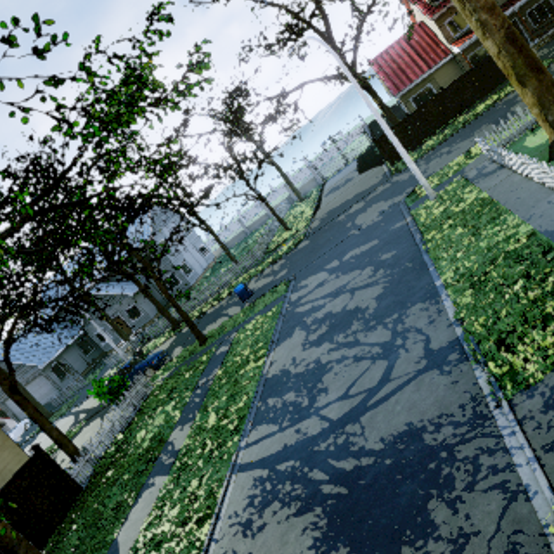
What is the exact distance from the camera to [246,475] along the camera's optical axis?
13.8m

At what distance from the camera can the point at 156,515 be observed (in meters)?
15.1

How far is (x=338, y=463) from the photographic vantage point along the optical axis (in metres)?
11.3

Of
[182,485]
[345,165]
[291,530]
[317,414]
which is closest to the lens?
[291,530]

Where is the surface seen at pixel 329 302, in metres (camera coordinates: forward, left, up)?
(21.22, -2.09, -0.95)

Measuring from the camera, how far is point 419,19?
44.5 m

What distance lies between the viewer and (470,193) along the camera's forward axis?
20.6 m

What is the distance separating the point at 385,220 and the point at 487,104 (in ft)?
43.2

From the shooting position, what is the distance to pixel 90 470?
22.3 m

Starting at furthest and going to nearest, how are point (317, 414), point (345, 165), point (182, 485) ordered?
1. point (345, 165)
2. point (182, 485)
3. point (317, 414)

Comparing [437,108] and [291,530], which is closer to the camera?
[291,530]

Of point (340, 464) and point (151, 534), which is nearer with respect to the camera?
point (340, 464)

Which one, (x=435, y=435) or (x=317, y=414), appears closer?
(x=435, y=435)

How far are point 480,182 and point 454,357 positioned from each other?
11088 mm

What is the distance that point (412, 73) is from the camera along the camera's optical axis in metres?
42.2

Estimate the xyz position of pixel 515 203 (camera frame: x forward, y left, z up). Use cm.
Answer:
(1636, -728, 225)

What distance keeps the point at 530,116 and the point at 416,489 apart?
1824cm

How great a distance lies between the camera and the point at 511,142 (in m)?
22.5

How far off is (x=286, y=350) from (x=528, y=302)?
10119 mm

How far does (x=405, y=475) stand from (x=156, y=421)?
15204 mm

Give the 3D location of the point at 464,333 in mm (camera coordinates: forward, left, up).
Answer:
(12255, -4270, -1266)

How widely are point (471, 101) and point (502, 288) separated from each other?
2856 cm

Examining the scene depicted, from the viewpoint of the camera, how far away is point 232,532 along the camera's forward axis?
12.0m
